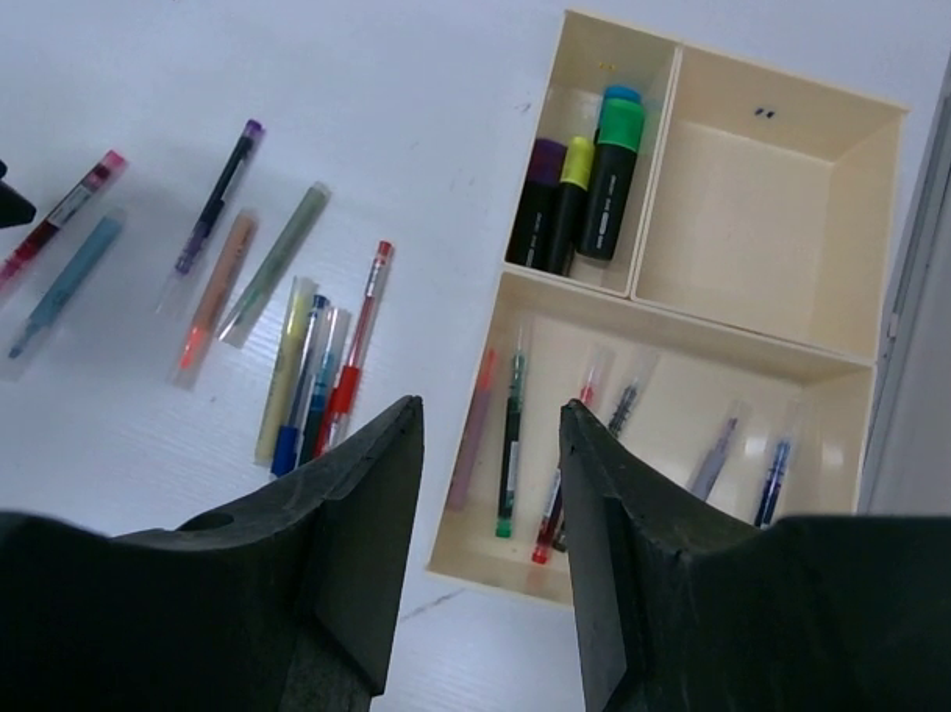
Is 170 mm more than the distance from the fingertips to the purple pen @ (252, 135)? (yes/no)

no

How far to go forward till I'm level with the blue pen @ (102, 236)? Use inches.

8 in

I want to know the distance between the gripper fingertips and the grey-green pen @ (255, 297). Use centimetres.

29 cm

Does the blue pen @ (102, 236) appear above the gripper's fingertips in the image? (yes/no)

yes

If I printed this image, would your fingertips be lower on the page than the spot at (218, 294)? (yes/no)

yes

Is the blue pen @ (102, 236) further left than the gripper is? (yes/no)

yes

